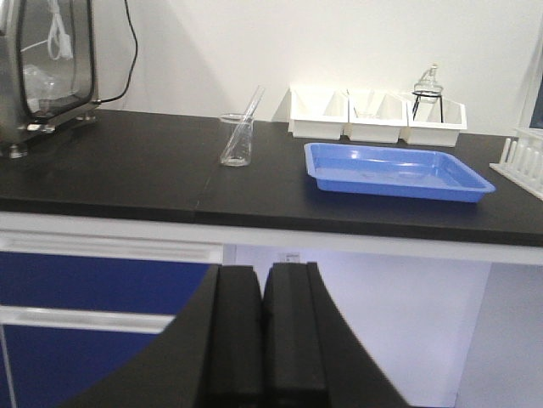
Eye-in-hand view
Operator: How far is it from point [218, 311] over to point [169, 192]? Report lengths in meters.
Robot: 0.635 meters
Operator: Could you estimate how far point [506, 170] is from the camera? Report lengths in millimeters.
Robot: 923 millimeters
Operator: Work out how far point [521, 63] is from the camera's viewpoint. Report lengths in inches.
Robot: 50.0 inches
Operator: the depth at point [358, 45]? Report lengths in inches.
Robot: 49.9 inches
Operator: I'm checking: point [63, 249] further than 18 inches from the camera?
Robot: yes
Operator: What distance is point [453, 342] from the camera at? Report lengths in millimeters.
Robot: 1167 millimeters
